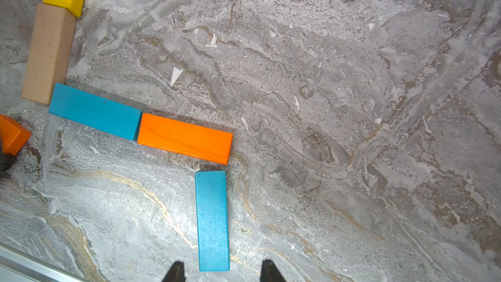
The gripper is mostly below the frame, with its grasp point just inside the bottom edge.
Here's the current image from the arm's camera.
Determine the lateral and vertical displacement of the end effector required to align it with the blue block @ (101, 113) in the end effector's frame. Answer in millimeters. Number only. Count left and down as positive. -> +127, -28
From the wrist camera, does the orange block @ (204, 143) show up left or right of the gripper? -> left
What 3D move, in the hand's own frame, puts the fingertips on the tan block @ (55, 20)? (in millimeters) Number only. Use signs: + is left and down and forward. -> +172, -107, +179
